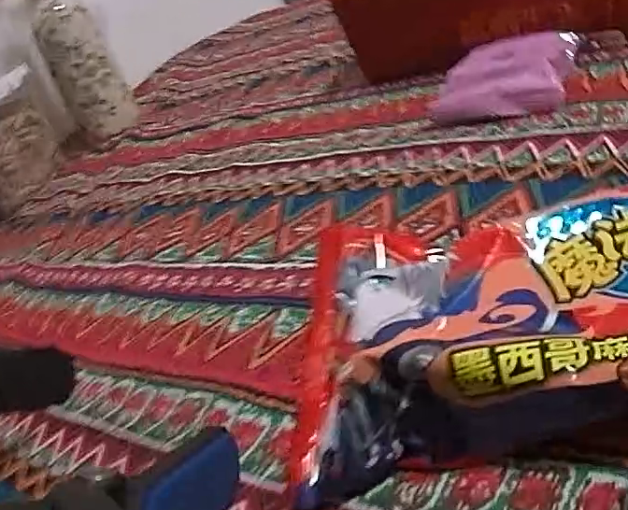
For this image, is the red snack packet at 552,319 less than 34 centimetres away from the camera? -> yes
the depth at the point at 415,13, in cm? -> 42.7 centimetres
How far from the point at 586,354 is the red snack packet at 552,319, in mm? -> 19 millimetres
